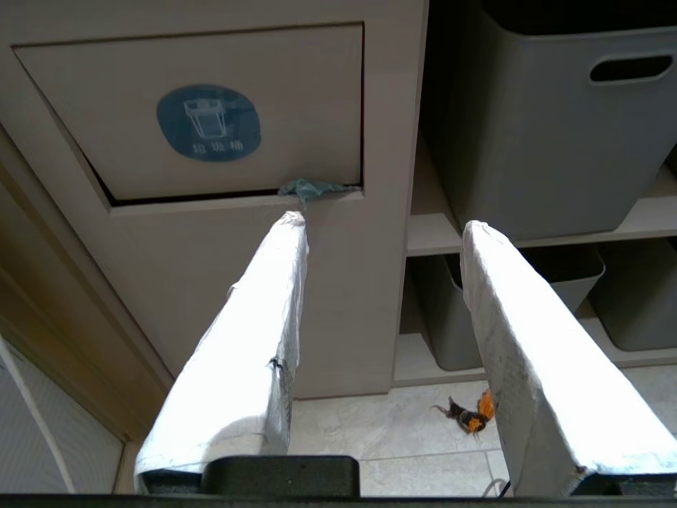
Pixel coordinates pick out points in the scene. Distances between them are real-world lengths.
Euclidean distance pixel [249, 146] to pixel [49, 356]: 15.8 inches
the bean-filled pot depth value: not visible
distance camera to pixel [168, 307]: 27.0 inches
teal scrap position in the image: [314, 188]
